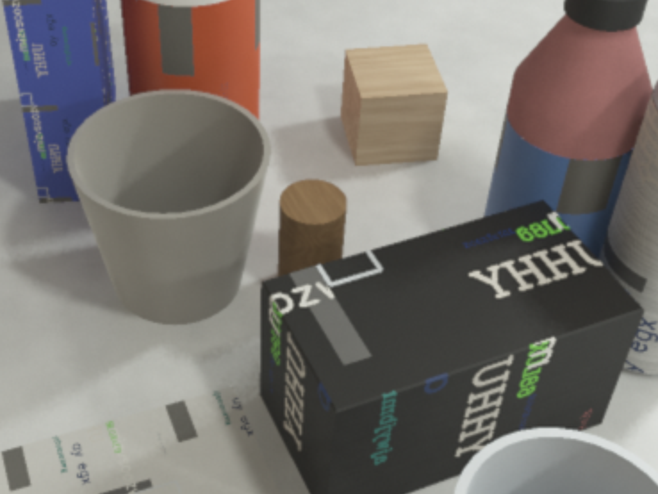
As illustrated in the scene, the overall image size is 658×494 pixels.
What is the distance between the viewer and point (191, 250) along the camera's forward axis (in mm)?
435

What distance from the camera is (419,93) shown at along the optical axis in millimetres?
541

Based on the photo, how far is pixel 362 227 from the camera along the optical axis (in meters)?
0.533

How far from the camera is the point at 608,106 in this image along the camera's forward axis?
1.359 ft

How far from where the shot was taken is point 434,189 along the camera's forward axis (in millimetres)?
556

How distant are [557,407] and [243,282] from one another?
15.8cm

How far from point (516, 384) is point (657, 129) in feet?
0.356

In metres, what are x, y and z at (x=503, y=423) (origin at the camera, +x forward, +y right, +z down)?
(0.416, 0.068, 0.069)

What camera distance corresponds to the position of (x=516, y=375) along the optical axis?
1.295 ft

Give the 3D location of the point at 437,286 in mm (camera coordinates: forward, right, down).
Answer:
(405, 41, 15)

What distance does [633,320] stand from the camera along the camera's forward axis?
0.404m

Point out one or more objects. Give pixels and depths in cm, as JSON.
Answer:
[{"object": "cylinder", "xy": [311, 225], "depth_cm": 45.2}]

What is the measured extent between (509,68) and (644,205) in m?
0.242

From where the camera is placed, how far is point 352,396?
0.364m
